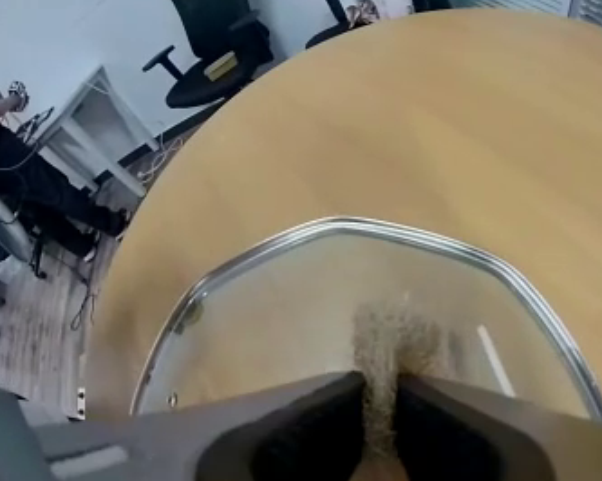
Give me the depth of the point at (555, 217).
5.5 inches.
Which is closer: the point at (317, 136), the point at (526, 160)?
The point at (526, 160).
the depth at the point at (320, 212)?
8.8 inches.
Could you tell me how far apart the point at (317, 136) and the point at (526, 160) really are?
7.9 inches.
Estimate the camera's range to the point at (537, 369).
4.3 inches.
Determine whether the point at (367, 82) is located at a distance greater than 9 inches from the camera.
Yes.
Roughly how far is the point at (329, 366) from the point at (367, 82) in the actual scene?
12.1 inches.
